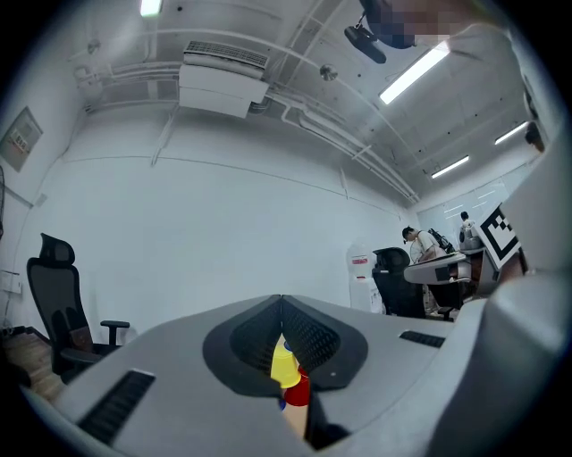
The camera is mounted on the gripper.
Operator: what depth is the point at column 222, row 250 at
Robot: 41.9in.
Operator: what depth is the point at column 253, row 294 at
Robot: 41.9in.
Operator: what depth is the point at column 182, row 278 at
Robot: 33.8in.
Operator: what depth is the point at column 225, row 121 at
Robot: 58.5in.
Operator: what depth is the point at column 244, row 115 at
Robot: 53.8in.
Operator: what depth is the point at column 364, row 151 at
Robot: 72.8in.
